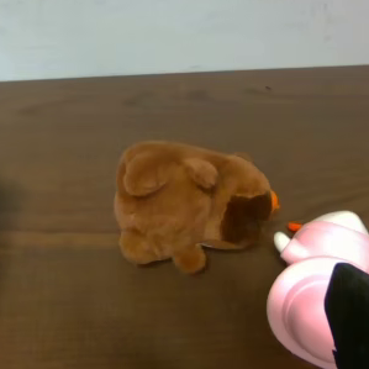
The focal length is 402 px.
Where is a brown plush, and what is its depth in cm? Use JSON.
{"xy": [188, 204], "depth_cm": 27.4}
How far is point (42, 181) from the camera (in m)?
0.394
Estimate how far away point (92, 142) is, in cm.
45.0
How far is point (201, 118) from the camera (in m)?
0.488
